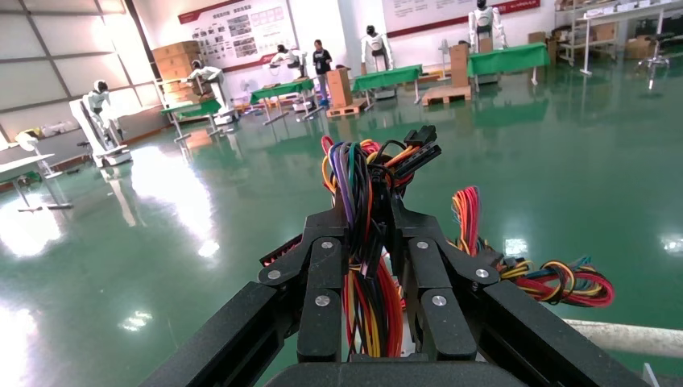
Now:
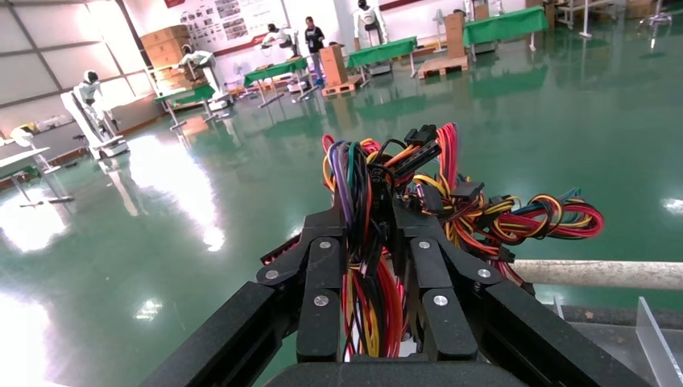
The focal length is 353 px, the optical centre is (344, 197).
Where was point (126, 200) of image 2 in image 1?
[126, 210]
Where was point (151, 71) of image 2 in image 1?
[160, 83]
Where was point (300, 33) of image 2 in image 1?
[308, 55]
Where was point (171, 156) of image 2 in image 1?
[172, 168]
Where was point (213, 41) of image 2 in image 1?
[222, 58]
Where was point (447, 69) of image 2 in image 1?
[450, 98]
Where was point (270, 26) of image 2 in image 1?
[279, 46]
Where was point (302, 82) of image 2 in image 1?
[307, 102]
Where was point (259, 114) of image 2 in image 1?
[263, 131]
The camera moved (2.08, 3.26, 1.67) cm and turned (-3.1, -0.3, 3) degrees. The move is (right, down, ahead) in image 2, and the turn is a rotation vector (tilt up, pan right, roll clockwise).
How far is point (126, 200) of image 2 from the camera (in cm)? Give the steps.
In image 1: (126, 210)
Lens distortion: small
With the camera's turn undone = (126, 210) rotated by (3.1, 0.3, -3) degrees = (129, 202)
Parallax in x = 129 − 126 = 3 px, too small to triangulate
Depth by eye ≈ 394.1 cm
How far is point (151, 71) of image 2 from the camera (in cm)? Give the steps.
In image 1: (160, 83)
Lens distortion: small
With the camera's turn undone = (160, 83) rotated by (3.1, 0.3, -3) degrees = (153, 72)
Parallax in x = 153 − 151 = 2 px, too small to triangulate
Depth by eye ≈ 921.1 cm
